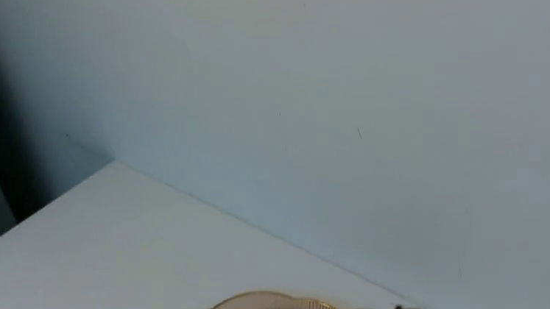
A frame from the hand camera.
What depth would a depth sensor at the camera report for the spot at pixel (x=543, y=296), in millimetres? Around 624 mm
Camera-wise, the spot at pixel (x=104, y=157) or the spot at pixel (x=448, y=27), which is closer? The spot at pixel (x=448, y=27)
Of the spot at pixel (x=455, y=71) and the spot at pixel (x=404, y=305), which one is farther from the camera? The spot at pixel (x=404, y=305)
